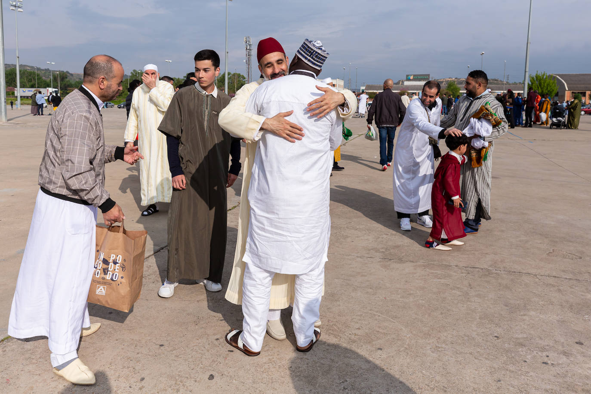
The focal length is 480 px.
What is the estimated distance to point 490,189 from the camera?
5.62 m

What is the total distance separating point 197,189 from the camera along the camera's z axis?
150 inches

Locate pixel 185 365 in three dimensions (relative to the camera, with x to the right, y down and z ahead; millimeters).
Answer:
(-641, 984, 2824)

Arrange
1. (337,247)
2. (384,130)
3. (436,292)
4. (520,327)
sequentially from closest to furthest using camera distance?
(520,327), (436,292), (337,247), (384,130)

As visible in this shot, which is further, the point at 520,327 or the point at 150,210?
the point at 150,210

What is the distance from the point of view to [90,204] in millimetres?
2633

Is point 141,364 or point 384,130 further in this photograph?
point 384,130

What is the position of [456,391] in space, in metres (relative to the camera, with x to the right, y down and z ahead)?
(0.87, 1.05, 2.62)

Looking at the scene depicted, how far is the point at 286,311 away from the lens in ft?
11.9

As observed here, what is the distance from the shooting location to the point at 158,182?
6027 mm

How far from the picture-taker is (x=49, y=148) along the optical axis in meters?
2.53

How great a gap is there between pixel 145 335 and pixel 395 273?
2.27 m

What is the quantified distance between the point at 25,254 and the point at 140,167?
361 cm

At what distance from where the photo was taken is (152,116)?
6039mm

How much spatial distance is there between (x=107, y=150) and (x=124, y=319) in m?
1.21

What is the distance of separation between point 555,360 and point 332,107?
6.71ft

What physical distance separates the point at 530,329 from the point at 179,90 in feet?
10.2

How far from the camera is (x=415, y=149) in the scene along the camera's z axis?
6004mm

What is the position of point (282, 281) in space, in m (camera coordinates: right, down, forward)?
(-0.08, 0.54, 3.10)

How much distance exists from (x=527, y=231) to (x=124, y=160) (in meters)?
4.76

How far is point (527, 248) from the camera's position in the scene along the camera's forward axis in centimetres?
515

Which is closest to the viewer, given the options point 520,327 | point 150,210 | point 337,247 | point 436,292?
point 520,327
